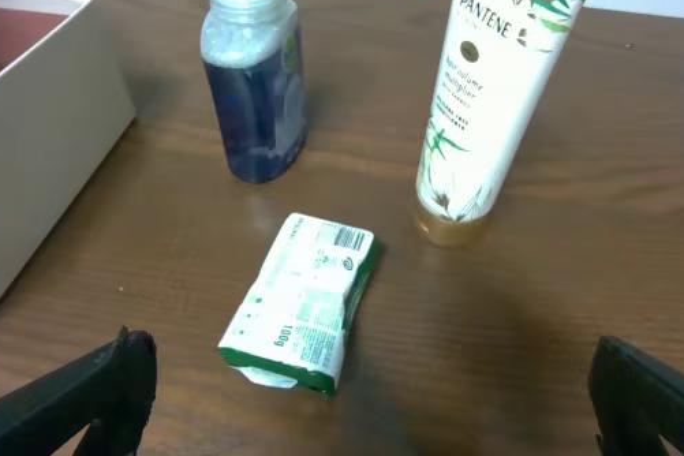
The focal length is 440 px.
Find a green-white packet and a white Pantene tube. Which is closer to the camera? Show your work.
Green-white packet: pixel (284, 339), depth: about 19.7 cm
White Pantene tube: pixel (518, 3), depth: about 16.5 cm
Depths: 16.5 < 19.7
Closer to the camera: white Pantene tube
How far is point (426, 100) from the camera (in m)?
0.383
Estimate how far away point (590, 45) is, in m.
0.470
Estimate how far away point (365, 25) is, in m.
0.469
